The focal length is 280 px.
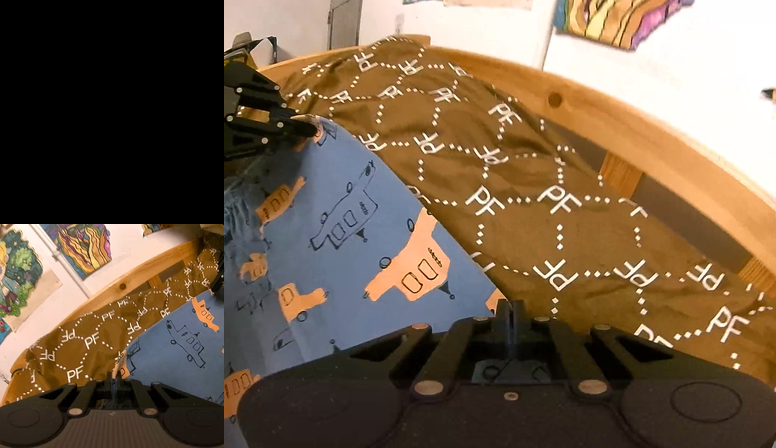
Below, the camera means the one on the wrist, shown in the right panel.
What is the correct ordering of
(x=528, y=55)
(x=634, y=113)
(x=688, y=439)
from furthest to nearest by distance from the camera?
1. (x=528, y=55)
2. (x=634, y=113)
3. (x=688, y=439)

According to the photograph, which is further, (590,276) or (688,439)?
(590,276)

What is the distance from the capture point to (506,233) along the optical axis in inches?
10.07

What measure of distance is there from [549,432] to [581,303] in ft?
0.604

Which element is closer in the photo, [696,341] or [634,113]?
[696,341]

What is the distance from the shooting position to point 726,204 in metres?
0.196

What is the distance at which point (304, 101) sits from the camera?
0.286 m

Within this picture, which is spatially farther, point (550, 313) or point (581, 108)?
point (581, 108)

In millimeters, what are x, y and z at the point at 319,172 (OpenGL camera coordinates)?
(-191, 57, -247)

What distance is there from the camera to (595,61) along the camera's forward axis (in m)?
0.309

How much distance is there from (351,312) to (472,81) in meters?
0.300

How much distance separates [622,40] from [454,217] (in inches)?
11.73

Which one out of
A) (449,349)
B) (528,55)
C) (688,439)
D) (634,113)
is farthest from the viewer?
(528,55)

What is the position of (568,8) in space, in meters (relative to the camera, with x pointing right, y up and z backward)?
(0.091, 0.308, -0.297)

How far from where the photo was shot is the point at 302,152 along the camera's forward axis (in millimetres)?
248

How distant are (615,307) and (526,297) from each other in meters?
0.074

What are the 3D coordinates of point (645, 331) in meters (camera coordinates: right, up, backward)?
(0.113, -0.083, -0.185)

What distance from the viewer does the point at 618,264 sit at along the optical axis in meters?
0.229

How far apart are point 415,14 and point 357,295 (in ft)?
2.337

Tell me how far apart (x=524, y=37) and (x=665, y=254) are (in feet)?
1.237

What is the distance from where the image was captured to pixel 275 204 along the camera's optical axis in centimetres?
23.3

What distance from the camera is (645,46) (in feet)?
0.826

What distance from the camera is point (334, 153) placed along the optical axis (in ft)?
0.813
